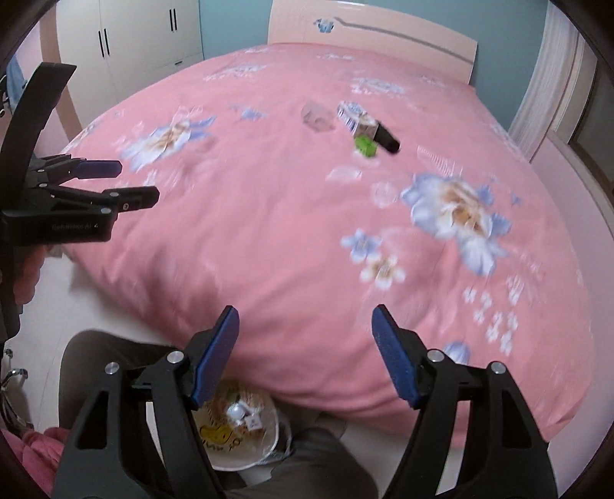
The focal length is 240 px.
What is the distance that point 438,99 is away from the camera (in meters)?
0.740

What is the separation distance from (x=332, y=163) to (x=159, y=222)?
11.08 inches

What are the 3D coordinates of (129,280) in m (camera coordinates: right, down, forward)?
(-0.245, 0.040, 0.263)

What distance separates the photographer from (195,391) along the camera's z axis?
2.54 inches

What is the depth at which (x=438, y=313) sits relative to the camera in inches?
9.26

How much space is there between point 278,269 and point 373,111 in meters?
0.526

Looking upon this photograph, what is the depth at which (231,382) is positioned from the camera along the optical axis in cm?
62.4

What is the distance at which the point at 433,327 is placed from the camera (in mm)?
227

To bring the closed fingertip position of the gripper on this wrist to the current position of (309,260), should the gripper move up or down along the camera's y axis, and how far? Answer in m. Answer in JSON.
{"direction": "up", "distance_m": 0.027}

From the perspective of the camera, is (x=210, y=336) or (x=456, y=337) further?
(x=456, y=337)

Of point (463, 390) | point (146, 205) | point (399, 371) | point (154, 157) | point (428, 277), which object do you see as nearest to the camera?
point (463, 390)

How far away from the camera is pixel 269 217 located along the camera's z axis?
29.4cm

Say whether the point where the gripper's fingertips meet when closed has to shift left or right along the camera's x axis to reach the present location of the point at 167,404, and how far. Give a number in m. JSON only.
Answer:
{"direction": "left", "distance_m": 0.044}

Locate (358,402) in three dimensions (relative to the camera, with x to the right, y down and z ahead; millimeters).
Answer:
(58, 163, 213)

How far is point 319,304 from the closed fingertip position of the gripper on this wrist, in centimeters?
10.6

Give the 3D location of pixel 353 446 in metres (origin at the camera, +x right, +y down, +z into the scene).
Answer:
(0.147, 0.578, 0.511)

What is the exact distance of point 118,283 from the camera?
0.873 ft

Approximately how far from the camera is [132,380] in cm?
6.3

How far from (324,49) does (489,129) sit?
1363mm

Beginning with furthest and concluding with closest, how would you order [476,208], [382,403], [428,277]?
1. [476,208]
2. [428,277]
3. [382,403]

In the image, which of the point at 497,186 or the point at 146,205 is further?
the point at 497,186

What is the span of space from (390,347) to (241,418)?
0.640 meters

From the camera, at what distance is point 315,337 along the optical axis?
0.223 m

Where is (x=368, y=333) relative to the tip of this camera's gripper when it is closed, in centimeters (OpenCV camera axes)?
(6.4, 4.6, 9.1)

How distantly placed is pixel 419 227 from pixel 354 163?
0.512 ft

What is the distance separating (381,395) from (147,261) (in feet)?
1.065

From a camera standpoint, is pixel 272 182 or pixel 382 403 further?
pixel 272 182
